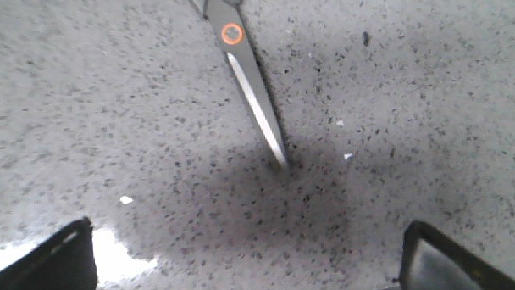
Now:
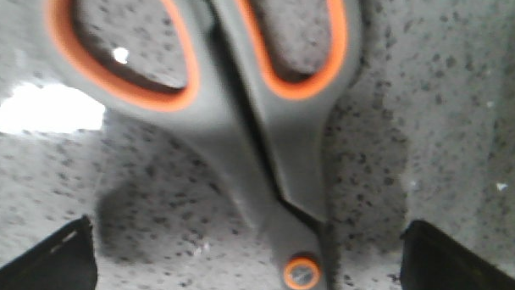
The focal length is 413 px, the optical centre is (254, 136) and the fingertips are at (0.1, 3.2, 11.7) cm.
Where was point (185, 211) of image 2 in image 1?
[158, 16]
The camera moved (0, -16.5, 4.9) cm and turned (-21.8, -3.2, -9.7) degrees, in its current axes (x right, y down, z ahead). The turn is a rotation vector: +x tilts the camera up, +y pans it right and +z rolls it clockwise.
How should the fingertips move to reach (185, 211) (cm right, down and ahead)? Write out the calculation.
Same point in image 1: (158, 16)
Lens distortion: small
With the camera's turn undone = (158, 16) rotated by (21.8, 3.2, 9.7) degrees = (205, -200)
Disparity in y = -200 - 211 = -411 px
Pixels from centre = -200 - 136 = -336 px
Depth = (focal length · move down - pixels from centre · move ahead) / disparity = (413 · (-16.5) - (-336) · 4.9) / (-411) = (-6814.5 - (-1646.4)) / (-411) = -5168.1 / (-411) = 12.6 cm
Right of the camera = (x - centre x) · depth / focal length = (185 - 254) · 12.6 / 413 = -2.1 cm
Down from the camera = (y - centre y) · depth / focal length = (211 - 136) · 12.6 / 413 = 2.3 cm
Offset = (right, down, depth) - fingertips = (-2.1, 2.3, 12.6) - (0.1, 3.2, 11.7) = (-2.2, -0.9, 0.9) cm
Is that point where the fingertips would close? maybe
